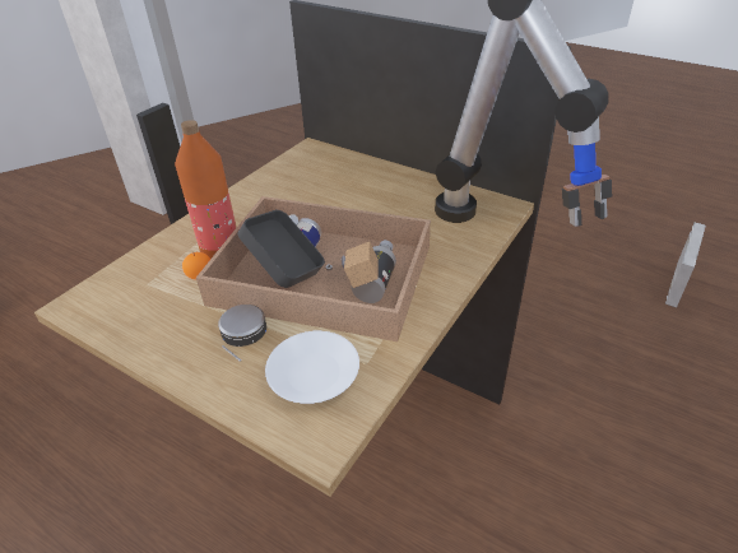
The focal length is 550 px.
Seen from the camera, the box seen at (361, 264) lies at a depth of 102.3 centimeters.
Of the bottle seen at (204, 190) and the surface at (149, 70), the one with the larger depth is the surface at (149, 70).
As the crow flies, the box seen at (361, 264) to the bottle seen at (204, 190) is 35.4 centimeters.
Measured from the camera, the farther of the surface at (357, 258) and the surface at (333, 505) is the surface at (333, 505).
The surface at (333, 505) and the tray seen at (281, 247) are 91.3 centimeters apart.
